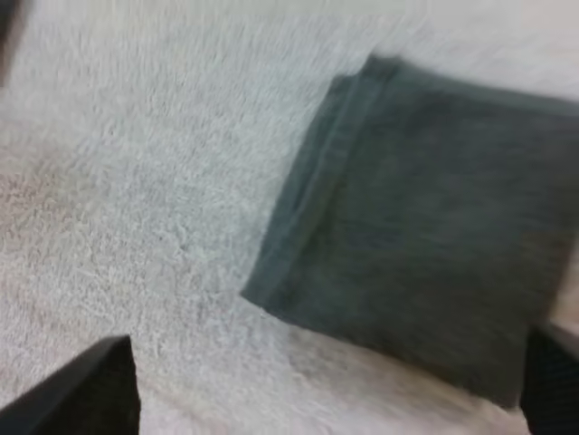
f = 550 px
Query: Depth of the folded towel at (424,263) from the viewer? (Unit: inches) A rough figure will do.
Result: approx. 11 inches
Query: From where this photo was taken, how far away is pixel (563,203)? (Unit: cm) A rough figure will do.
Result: approx. 27 centimeters
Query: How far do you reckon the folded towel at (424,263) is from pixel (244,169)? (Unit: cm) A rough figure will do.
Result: approx. 11 centimeters
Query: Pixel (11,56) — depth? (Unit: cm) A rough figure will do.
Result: approx. 37 centimeters
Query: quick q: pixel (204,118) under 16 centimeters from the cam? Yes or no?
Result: no
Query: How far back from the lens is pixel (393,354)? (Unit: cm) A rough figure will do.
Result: approx. 28 centimeters
